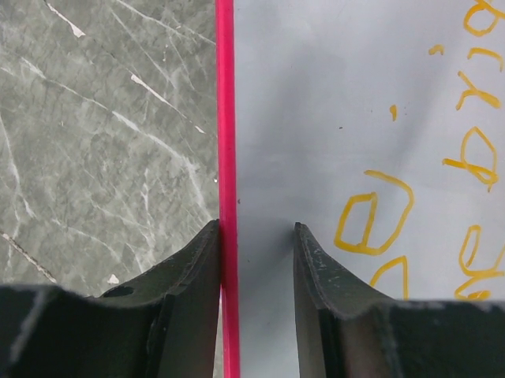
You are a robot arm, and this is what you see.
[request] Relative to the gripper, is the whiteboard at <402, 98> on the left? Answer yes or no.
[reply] No.
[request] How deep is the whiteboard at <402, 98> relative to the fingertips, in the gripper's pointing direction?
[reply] 7.0 cm ahead.
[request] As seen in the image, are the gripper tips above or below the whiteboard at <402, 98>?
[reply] The gripper tips appear below the whiteboard at <402, 98> in the image.
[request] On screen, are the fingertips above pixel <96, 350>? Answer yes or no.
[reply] Yes.
